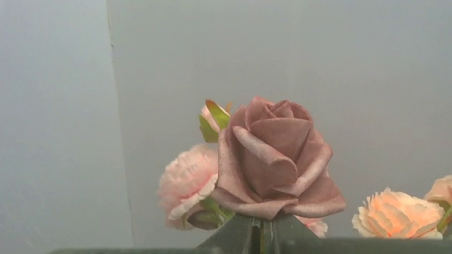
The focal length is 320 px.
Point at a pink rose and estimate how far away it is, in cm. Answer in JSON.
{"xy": [274, 179], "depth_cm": 11.0}
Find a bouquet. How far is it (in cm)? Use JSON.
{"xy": [252, 173], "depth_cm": 11.3}
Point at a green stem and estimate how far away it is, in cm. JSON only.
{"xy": [442, 225], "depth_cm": 24.0}
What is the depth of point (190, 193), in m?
0.242
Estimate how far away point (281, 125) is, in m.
0.113
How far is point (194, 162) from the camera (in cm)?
24.7
